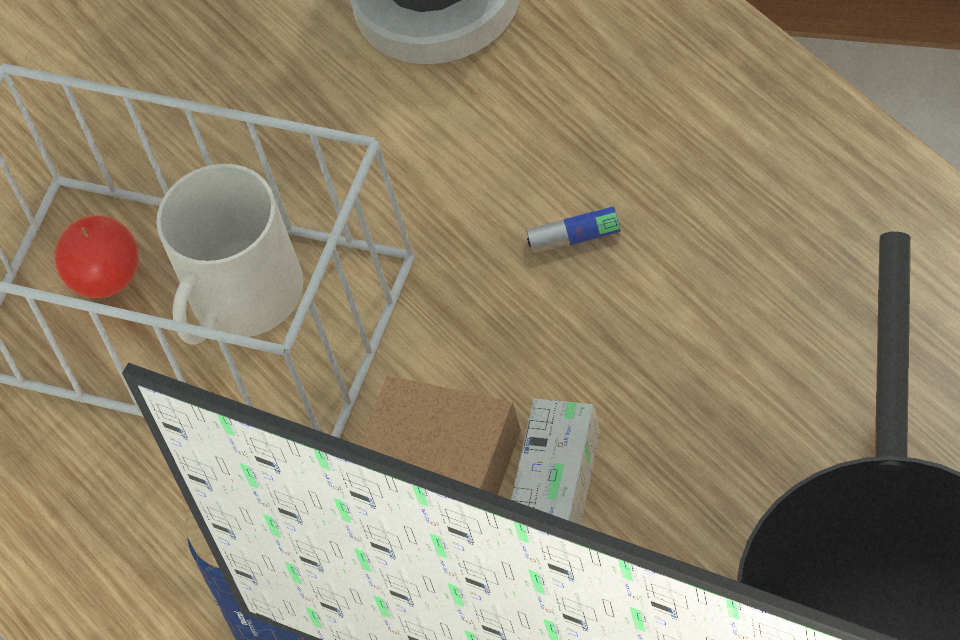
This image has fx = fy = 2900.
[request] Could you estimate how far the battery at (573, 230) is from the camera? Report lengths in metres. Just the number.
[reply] 2.2
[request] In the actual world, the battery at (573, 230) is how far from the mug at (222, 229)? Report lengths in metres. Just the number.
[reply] 0.3
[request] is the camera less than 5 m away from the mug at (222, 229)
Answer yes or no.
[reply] Yes
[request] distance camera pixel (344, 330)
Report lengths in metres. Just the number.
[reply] 2.2
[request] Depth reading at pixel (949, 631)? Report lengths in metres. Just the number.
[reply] 2.0
